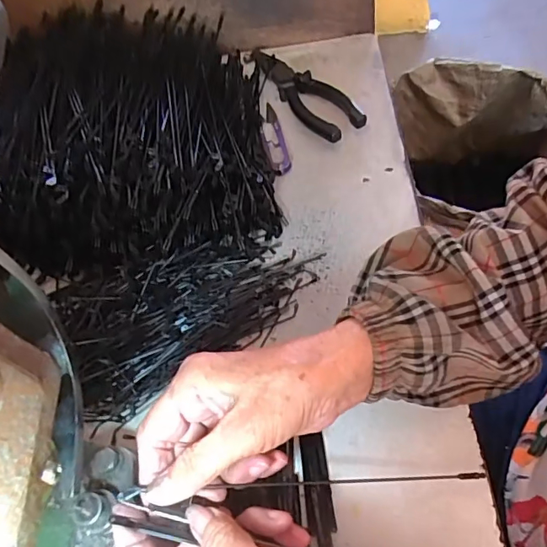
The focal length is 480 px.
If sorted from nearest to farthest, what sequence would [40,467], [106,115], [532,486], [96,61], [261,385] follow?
[40,467]
[261,385]
[532,486]
[106,115]
[96,61]

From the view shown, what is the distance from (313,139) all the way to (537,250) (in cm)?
26.1

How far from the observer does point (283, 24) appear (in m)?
0.56

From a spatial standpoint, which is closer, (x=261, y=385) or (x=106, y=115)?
(x=261, y=385)

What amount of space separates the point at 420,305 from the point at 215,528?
0.15m

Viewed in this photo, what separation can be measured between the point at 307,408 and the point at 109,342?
18.8 cm

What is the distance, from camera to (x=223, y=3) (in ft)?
1.80

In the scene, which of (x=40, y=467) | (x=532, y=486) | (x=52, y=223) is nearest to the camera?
(x=40, y=467)

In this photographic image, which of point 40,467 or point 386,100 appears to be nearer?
point 40,467

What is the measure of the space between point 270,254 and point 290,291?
42 millimetres

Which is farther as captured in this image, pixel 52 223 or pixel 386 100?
pixel 386 100

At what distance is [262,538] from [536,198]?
0.26 m

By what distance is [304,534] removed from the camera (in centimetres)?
23.5

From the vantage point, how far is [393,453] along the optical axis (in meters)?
0.30

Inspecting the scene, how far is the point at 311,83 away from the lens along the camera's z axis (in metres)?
0.51

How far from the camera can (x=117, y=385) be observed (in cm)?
36.0

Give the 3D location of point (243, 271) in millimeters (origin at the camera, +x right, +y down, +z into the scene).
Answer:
(-23, 0, 396)

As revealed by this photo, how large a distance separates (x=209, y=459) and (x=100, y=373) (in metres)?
0.15

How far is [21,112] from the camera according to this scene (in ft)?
1.51

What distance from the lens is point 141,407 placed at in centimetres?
35.3

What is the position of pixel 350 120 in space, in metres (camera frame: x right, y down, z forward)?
(0.076, -0.144, 0.469)

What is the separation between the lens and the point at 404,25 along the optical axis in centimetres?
187.7

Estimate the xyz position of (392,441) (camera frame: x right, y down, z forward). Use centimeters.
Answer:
(8.0, 11.2, 30.3)
